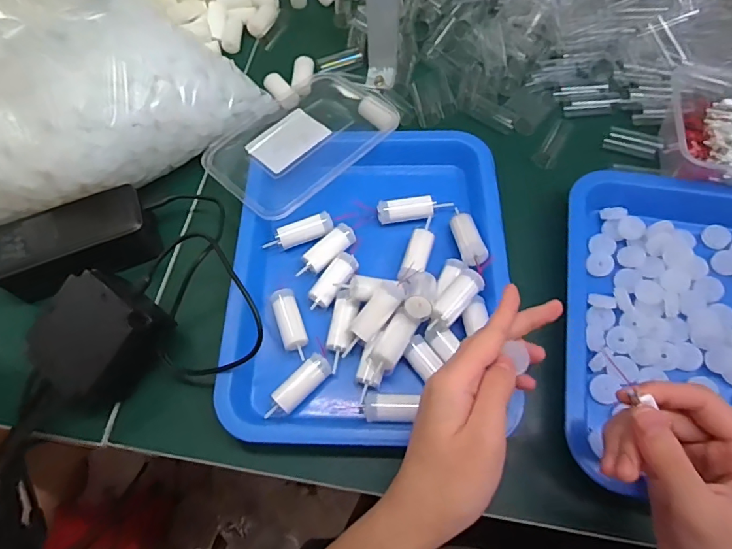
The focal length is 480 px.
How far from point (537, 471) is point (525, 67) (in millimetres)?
394

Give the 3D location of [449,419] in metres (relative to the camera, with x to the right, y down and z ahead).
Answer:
(0.043, 0.076, 0.251)

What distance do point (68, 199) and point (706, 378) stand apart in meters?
0.530

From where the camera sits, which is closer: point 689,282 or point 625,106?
point 689,282

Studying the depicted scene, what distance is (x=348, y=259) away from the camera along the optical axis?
1.332 ft

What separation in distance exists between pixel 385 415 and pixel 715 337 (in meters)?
0.260

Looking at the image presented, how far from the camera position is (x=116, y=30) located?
1.371 ft

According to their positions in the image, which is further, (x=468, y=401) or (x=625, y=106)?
(x=625, y=106)

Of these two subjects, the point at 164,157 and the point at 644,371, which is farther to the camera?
the point at 164,157

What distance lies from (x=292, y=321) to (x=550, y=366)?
203mm

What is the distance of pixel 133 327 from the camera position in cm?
33.7

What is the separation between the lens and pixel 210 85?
437mm

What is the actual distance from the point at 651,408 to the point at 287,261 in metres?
0.288

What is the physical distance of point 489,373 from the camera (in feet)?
0.884

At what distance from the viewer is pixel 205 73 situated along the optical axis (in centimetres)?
43.6

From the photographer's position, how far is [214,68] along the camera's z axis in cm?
44.8

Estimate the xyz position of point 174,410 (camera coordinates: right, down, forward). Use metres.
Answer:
(-0.154, 0.109, 0.377)

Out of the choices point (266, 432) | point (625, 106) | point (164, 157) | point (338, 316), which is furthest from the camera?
point (625, 106)

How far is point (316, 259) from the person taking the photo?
1.330 feet

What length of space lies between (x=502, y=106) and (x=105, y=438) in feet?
1.527

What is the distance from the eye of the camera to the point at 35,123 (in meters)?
0.360

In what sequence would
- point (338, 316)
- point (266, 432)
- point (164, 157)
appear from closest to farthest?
1. point (266, 432)
2. point (338, 316)
3. point (164, 157)

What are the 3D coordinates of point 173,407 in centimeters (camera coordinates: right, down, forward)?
(-15.4, 10.6, 37.7)
